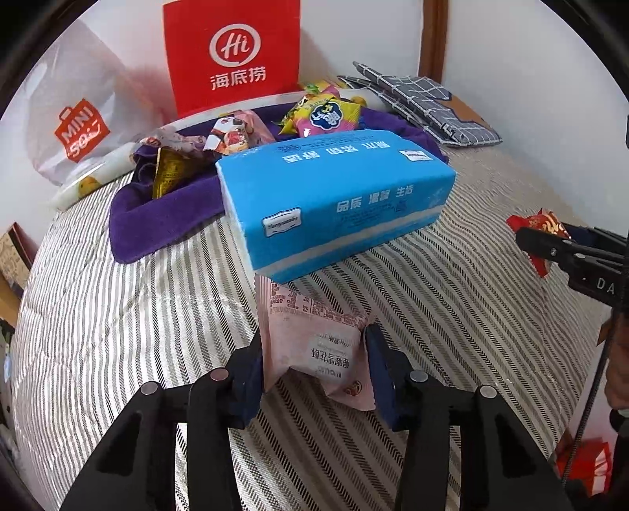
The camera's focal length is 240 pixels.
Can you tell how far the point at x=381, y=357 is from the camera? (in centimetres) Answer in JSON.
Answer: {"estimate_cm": 8.5}
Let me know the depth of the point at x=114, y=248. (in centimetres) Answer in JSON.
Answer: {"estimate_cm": 14.7}
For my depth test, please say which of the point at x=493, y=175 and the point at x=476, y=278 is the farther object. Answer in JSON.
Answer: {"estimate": "point at x=493, y=175"}
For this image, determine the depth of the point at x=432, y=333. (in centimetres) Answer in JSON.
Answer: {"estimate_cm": 12.8}
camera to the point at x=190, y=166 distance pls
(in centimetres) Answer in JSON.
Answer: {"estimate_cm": 20.9}
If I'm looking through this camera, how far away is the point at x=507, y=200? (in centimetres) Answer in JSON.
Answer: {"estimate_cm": 23.3}
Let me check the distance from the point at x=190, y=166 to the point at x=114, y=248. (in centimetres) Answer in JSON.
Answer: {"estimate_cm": 11.4}
